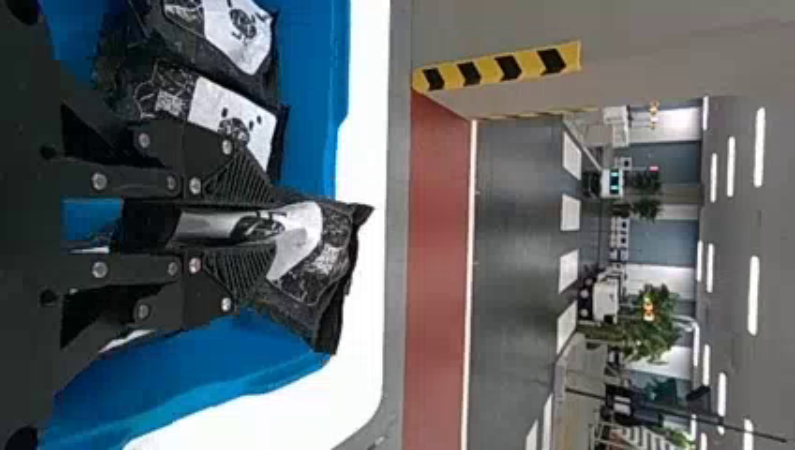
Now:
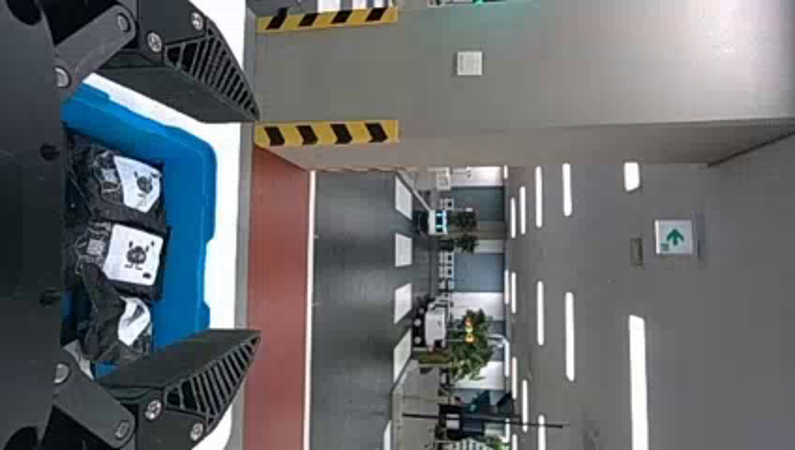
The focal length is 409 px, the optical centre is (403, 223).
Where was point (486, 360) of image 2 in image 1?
[670, 344]
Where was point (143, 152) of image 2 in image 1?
out of view
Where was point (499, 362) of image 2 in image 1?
[687, 348]
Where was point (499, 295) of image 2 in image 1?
[688, 270]
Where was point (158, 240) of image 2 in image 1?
[268, 118]
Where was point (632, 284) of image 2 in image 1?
out of view
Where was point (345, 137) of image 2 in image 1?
[514, 72]
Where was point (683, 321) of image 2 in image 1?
out of view
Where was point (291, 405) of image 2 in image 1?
[449, 364]
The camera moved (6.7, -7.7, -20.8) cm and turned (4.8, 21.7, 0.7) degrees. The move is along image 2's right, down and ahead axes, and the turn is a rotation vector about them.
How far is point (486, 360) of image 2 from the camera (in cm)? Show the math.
In image 1: (670, 344)
Lens distortion: small
Corrected for the turn = (670, 344) rotated by (-4.8, -21.7, -0.7) degrees = (491, 359)
Parallax in x = 491 - 486 = 5 px, too small to triangulate
Estimated depth ~ 771.7 cm
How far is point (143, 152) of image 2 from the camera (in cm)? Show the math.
In image 1: out of view, so can't triangulate
Estimated depth ~ 47.5 cm
